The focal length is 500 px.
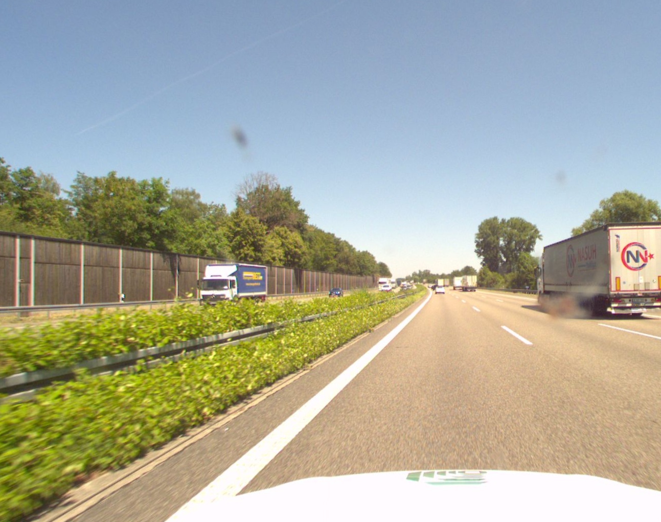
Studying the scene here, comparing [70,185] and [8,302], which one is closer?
[8,302]

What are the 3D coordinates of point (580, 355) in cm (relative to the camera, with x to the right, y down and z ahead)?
(533, 198, 964)

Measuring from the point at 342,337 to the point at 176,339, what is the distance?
5.76 m

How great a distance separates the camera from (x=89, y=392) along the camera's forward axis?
5848mm

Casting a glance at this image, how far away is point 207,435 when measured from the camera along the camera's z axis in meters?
5.50

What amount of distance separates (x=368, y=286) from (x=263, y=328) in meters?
16.4

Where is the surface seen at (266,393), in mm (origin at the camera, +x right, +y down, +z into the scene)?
(-865, 1956, 7705)

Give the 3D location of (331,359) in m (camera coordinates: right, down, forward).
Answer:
(0.11, 2.08, 10.68)

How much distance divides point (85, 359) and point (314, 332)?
22.9 ft

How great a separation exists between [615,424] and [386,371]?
4.65 meters

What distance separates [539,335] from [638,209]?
62.3 metres

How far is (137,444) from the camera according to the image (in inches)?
196

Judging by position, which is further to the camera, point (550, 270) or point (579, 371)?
point (550, 270)

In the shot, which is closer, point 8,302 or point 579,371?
point 579,371

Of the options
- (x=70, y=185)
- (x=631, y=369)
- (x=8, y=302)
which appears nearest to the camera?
(x=631, y=369)

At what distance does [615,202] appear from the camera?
216ft

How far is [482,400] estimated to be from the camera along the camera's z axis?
624 centimetres

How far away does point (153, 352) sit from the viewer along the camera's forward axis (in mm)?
7667

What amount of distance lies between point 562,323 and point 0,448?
17666mm

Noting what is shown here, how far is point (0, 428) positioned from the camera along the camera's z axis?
13.3 feet

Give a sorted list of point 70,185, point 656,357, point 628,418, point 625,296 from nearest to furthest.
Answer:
point 628,418
point 656,357
point 625,296
point 70,185

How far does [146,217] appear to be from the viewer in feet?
153

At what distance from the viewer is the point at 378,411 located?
605 centimetres
